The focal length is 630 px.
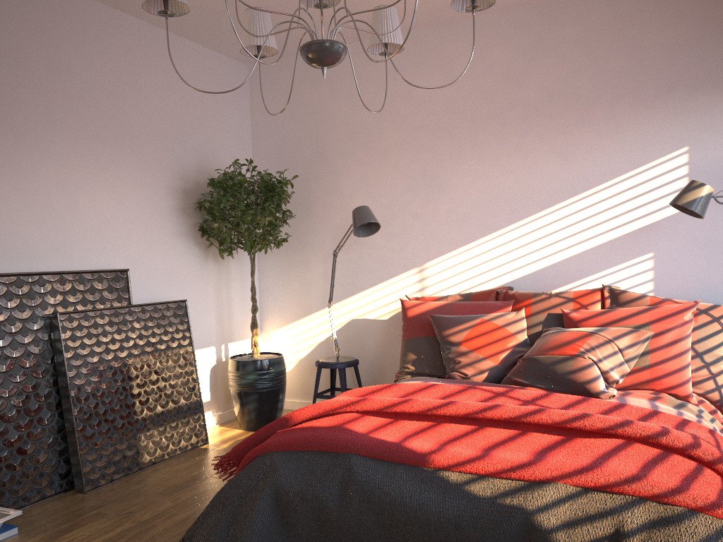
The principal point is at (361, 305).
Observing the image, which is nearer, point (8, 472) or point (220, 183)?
point (8, 472)

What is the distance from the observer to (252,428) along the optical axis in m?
4.64

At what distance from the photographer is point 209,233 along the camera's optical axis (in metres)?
4.76

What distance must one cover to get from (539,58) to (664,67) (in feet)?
2.55

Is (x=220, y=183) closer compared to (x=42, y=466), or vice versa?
(x=42, y=466)

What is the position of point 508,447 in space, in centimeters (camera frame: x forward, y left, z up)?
(238, -56, -54)

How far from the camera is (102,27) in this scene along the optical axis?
3931mm

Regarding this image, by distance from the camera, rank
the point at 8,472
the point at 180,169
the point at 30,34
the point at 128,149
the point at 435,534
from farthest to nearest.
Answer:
the point at 180,169 → the point at 128,149 → the point at 30,34 → the point at 8,472 → the point at 435,534

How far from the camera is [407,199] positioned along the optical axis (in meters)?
4.70

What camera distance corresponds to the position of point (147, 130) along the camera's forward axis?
4270mm

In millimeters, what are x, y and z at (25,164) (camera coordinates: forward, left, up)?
(3473, 1865, 785)

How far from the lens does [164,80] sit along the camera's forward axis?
440 centimetres

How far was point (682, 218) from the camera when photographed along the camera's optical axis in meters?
3.88

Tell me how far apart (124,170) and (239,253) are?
1.28 m

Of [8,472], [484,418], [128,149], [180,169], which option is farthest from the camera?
[180,169]

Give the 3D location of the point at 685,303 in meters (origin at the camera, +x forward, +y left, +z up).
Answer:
(3.72, -1.92, 0.01)

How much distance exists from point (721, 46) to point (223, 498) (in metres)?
3.76

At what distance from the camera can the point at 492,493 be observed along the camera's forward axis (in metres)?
2.22

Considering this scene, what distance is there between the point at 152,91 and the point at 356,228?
170 cm

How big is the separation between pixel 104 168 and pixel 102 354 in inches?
46.7

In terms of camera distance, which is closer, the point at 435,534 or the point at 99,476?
the point at 435,534

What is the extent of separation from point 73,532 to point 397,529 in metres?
1.66

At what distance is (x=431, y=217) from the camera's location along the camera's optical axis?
4629 millimetres
